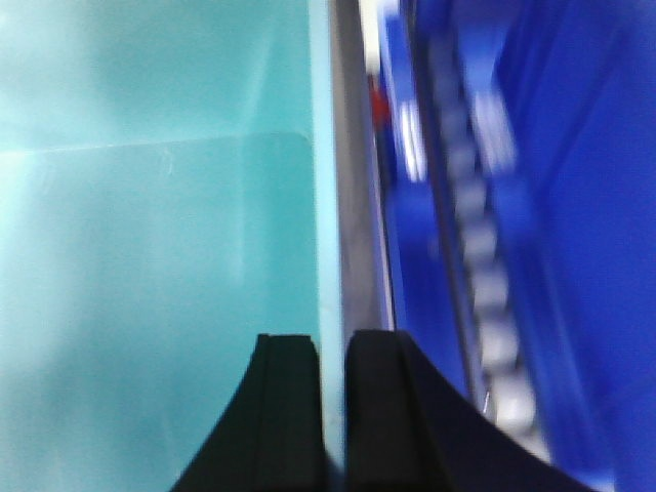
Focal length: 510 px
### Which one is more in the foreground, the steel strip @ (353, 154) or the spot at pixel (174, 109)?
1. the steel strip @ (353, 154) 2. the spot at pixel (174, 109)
2

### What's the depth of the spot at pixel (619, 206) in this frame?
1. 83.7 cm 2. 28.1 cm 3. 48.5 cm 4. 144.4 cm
2

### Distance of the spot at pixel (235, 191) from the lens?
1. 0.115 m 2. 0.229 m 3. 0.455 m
2

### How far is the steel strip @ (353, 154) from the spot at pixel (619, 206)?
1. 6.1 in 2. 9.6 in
1

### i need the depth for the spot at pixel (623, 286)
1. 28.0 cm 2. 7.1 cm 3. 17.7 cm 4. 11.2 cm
1

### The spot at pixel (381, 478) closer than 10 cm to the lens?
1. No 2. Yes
2

